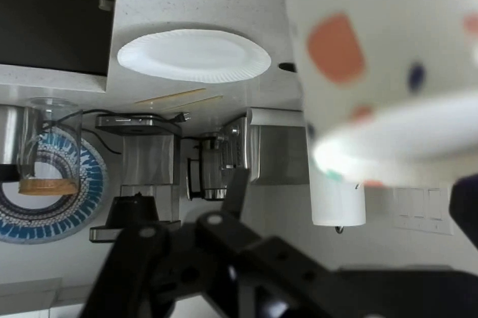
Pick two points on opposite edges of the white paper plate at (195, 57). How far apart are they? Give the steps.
Actual span ~ 21.8 cm
Edge pixels: (118, 51), (271, 60)
Span in the image = sqrt((271 - 118)**2 + (60 - 51)**2) = 153 px
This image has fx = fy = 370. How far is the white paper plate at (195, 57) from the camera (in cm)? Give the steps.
Depth = focal length * actual span / span in the image = 370 * 21.8 / 153 = 52.7 cm
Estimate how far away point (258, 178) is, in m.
1.010
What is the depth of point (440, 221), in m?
0.820
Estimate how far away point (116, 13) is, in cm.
44.4
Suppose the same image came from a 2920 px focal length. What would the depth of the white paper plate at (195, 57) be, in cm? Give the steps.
Depth = focal length * actual span / span in the image = 2920 * 21.8 / 153 = 416.1 cm
